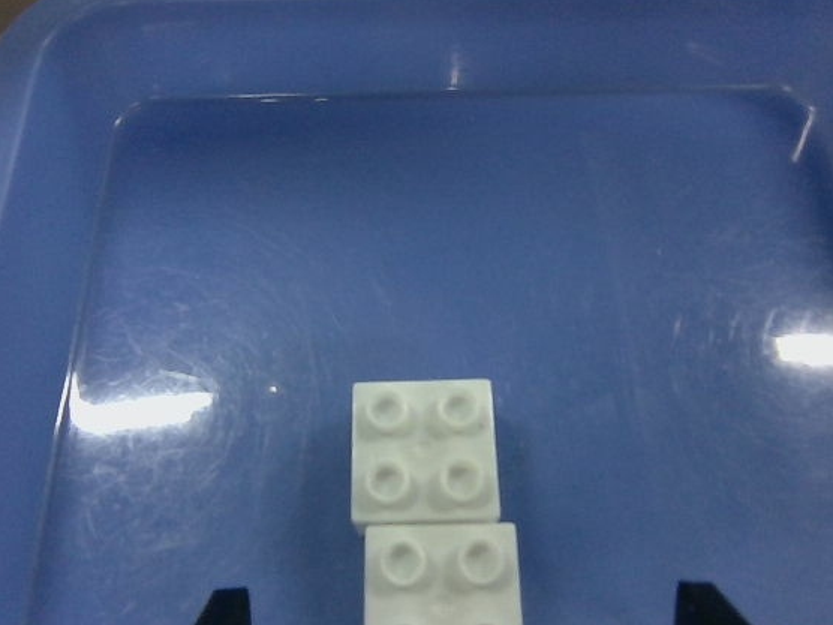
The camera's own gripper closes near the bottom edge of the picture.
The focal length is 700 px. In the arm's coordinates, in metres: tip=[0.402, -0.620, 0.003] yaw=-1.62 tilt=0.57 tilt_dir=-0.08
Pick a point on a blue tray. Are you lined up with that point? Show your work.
Blue tray: pixel (225, 261)
Where the gripper would land: (458, 601)
Error right in the picture ~ -0.062 m
Error up in the picture ~ 0.091 m
Picture right, in the arm's axes = (cos(yaw), sin(yaw)) = (cos(-1.62), sin(-1.62)) = (-0.049, -0.999)
Picture up, in the arm's axes = (-sin(yaw), cos(yaw)) = (0.999, -0.049)
Move = error right * picture right + error up * picture up = -0.062 * (-0.049, -0.999) + 0.091 * (0.999, -0.049) = (0.094, 0.057) m
New position = tip + move = (0.402, -0.620) + (0.094, 0.057) = (0.496, -0.563) m
Length of the move = sqrt(0.094**2 + 0.057**2) = 0.110 m
Lined up (within 0.02 m)? 0.110 >= 0.02, so no
